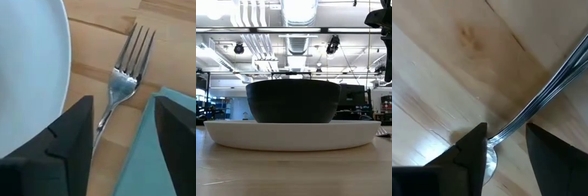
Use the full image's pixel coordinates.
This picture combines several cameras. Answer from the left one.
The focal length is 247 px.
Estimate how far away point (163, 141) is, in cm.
9.7
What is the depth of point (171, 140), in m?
0.09
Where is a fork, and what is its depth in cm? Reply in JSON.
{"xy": [127, 73], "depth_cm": 20.3}
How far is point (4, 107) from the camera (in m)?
0.23
